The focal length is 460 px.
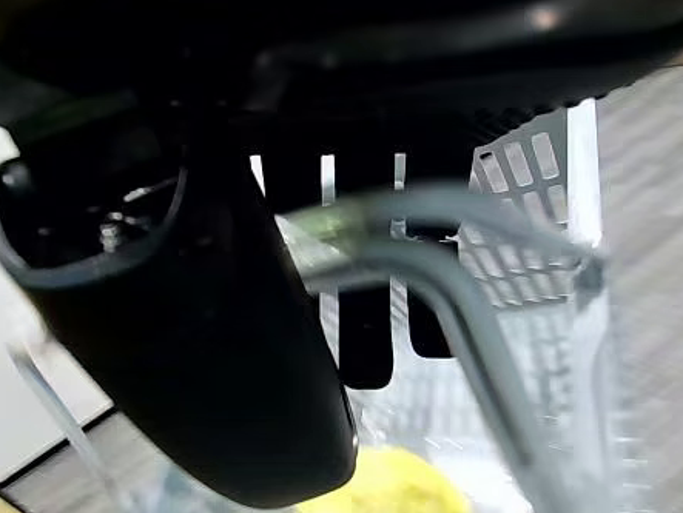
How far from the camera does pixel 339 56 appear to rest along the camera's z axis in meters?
0.051

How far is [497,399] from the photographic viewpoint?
0.400 feet

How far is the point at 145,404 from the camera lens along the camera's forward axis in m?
0.061

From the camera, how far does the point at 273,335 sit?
60mm

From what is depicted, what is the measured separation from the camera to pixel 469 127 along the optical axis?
0.245 feet

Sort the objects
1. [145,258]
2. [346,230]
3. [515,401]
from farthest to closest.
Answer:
[515,401] > [346,230] > [145,258]

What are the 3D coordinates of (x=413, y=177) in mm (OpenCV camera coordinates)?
(14, -15, 91)

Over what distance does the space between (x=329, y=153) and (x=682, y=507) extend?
2.602ft

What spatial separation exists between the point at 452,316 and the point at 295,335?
0.054m

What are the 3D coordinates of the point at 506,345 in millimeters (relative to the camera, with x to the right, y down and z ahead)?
(41, 22, 116)

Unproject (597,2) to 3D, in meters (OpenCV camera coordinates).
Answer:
(0.026, -0.025, 0.050)

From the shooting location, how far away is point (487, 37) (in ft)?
0.167

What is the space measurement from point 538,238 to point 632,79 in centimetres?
9.9

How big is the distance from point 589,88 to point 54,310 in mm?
69

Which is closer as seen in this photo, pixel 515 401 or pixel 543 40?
pixel 543 40

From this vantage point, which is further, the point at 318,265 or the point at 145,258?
the point at 318,265

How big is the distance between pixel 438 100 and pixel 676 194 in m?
1.446

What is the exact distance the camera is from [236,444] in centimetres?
6.7

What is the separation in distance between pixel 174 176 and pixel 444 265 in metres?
0.063

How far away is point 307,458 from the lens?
73mm

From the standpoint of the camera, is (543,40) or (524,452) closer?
(543,40)

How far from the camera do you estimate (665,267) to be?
3.382 ft

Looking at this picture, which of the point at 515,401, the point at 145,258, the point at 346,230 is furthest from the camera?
the point at 515,401
